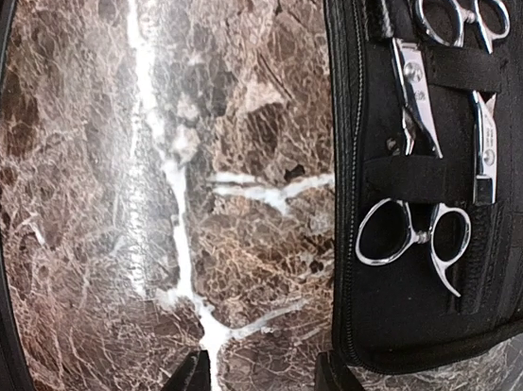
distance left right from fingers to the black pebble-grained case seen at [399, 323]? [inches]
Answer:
right by 2.4 inches
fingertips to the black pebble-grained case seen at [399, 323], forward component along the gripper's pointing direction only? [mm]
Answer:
around 33 millimetres
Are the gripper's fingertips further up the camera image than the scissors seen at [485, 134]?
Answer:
no
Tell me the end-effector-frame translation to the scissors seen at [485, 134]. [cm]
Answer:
right by 9.4 centimetres, up by 6.4 centimetres and forward by 5.2 centimetres
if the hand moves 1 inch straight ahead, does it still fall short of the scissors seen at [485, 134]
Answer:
yes
